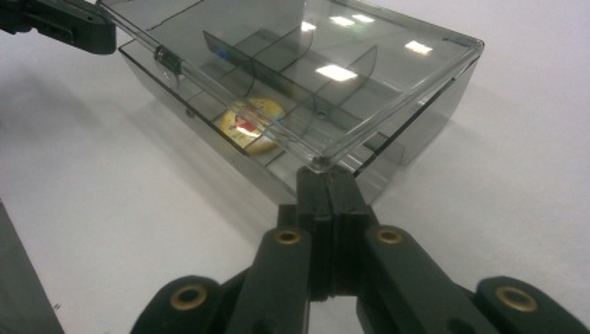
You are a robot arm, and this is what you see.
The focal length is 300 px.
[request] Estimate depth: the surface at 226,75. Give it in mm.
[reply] 220 millimetres.
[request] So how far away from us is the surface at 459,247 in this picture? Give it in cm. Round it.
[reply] 14 centimetres.
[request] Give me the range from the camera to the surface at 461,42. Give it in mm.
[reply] 158 millimetres.
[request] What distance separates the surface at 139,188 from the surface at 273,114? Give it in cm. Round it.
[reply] 10 centimetres.
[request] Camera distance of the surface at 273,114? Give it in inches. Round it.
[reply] 8 inches.
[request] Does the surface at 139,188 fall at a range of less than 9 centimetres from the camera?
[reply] Nope.
